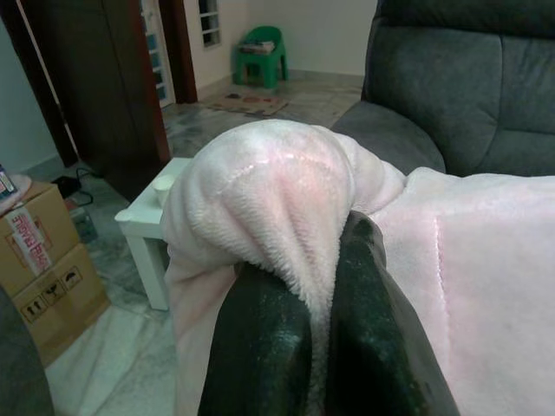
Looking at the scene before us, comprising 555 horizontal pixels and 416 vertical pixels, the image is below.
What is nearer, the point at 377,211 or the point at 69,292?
the point at 377,211

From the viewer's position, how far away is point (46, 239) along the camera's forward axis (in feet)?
2.846

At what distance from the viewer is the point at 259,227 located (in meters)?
0.062

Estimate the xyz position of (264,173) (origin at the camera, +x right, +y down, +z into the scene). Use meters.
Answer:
(-0.003, -0.006, 0.064)

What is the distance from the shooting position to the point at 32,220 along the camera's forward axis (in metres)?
0.832

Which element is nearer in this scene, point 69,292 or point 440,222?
point 440,222

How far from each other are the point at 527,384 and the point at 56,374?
1.098m

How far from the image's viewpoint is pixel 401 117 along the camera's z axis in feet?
2.829

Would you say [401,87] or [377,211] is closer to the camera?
[377,211]

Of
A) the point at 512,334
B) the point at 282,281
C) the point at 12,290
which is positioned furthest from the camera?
the point at 12,290

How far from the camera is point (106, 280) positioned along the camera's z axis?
115.9cm

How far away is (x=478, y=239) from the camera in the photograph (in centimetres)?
10.4

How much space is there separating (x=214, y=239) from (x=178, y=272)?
52 millimetres

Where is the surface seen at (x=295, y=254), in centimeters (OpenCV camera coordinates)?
(0.2, 0.8, 6.1)

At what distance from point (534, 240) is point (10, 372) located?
82.5cm

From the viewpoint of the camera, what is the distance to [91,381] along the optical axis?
2.876 feet

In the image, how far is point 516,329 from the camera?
0.090 meters

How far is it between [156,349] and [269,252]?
1.019m

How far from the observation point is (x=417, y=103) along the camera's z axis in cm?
84.1

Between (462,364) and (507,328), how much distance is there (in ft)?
0.051

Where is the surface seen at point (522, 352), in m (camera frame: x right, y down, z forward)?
(0.060, 0.037, 0.088)

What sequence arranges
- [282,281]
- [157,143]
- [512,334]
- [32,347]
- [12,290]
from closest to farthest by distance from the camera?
[282,281]
[512,334]
[32,347]
[12,290]
[157,143]

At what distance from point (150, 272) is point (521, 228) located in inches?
38.43
